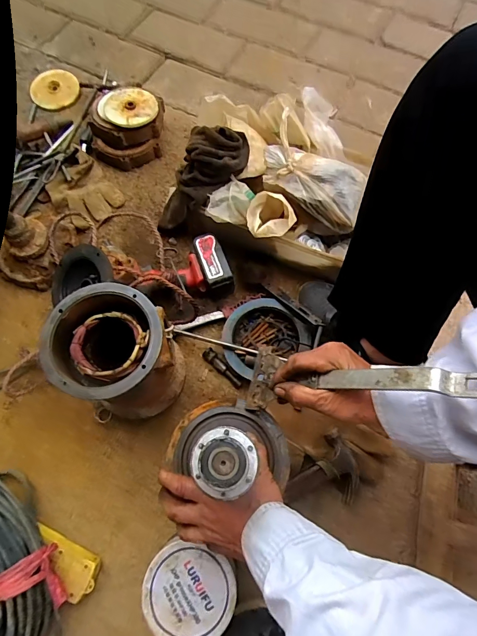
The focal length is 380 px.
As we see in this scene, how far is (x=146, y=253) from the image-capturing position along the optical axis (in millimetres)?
743

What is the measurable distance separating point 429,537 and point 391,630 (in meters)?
0.387

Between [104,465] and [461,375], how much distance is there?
1.750ft

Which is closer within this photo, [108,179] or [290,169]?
[290,169]

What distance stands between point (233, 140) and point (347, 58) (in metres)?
0.525

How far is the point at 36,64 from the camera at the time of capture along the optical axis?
0.929 meters

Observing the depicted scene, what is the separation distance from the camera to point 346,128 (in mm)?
849

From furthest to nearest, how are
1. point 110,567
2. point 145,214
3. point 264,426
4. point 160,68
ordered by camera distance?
point 160,68, point 145,214, point 110,567, point 264,426

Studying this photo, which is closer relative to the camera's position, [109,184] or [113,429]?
[113,429]

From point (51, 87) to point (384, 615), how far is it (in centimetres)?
111.1

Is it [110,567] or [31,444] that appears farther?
[31,444]

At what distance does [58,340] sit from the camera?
46.0cm

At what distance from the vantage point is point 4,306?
0.701m

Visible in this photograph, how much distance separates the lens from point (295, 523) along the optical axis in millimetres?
351

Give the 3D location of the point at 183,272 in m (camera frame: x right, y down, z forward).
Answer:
(-0.098, -0.082, 0.675)

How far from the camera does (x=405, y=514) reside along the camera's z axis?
0.586 meters

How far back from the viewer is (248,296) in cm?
70.3

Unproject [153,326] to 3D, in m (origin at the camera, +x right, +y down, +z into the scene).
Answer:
(-0.104, 0.010, 0.463)

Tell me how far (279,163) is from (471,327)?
0.426 metres

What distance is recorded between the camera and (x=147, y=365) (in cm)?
44.7

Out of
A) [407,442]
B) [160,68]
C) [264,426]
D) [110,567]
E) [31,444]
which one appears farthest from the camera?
[160,68]

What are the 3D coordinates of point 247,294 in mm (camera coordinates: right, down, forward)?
(17, -44, 709)

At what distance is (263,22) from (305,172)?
25.82 inches
